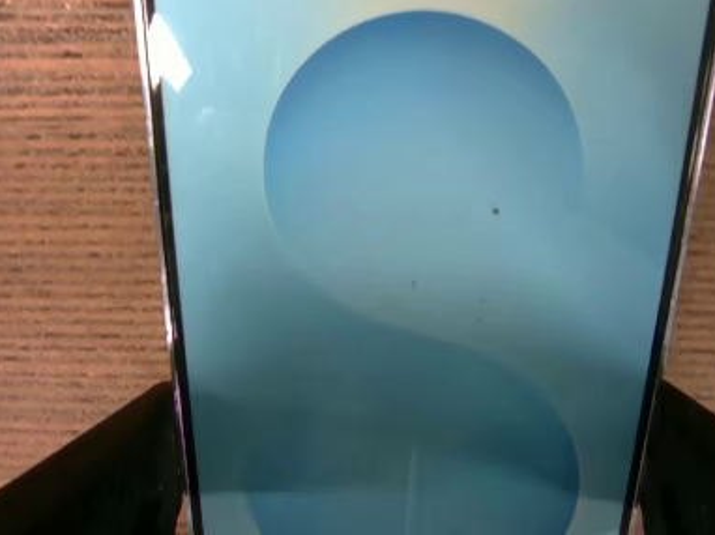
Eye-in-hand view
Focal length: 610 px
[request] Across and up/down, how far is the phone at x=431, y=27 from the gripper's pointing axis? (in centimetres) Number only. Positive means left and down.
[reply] (-0.3, -5.8)
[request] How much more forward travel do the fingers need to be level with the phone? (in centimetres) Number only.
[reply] 0.7
